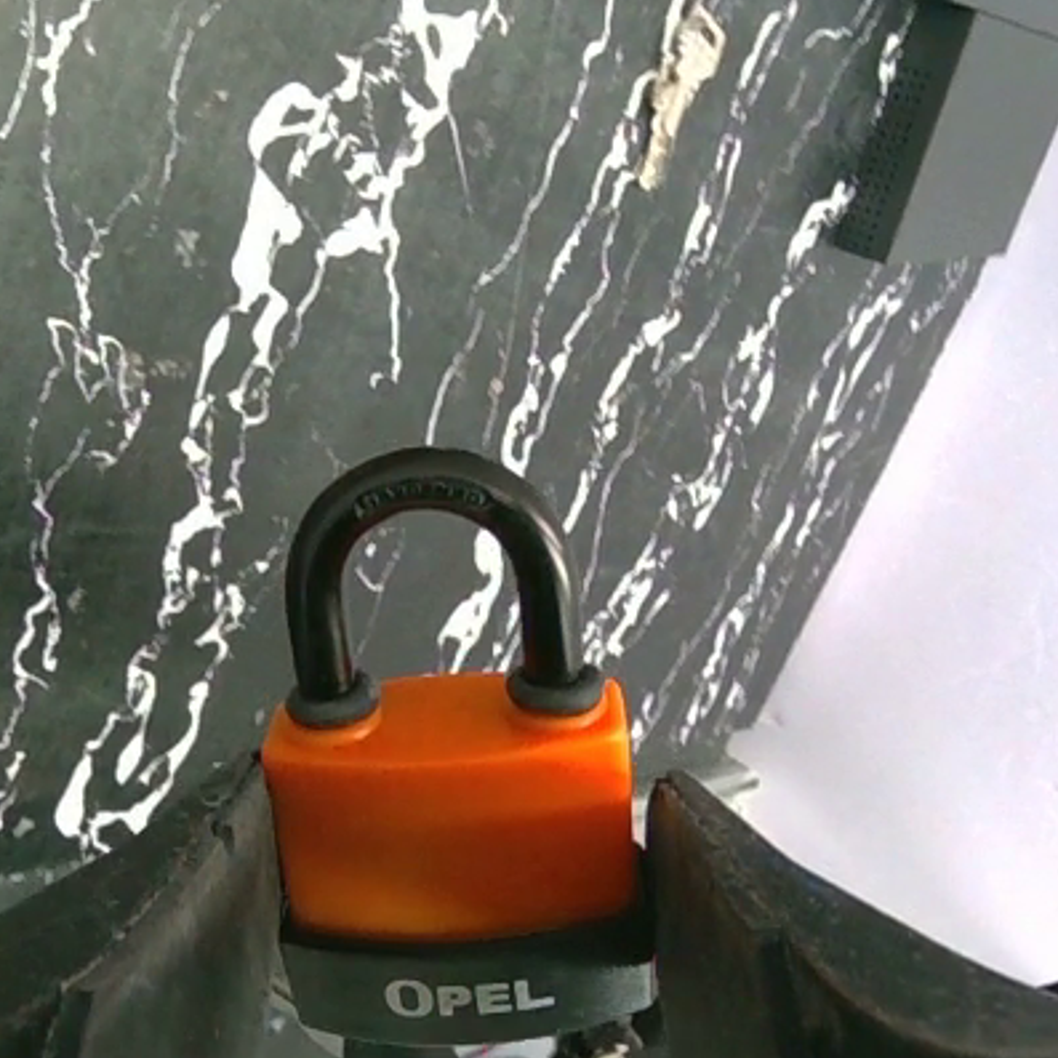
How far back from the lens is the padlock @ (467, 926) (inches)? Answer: Close to 5.1 inches.
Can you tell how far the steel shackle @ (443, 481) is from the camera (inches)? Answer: I'd estimate 4.7 inches.
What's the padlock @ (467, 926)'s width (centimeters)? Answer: About 4.1 centimeters.
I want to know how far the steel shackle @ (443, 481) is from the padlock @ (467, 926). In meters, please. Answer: Around 0.050 meters.
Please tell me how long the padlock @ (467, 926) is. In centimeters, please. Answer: That's around 6.8 centimeters.
